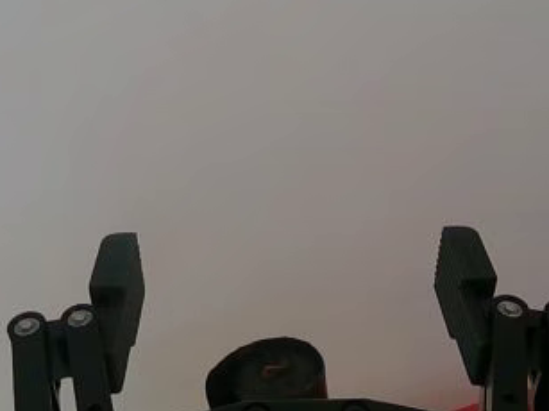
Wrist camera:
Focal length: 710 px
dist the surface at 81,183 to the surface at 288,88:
123 mm
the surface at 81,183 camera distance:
375 mm
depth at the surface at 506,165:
426 mm
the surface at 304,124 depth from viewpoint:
391 mm
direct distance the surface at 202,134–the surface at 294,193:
63 mm
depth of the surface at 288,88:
382 mm
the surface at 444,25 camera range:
389 mm
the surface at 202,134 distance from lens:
381 mm
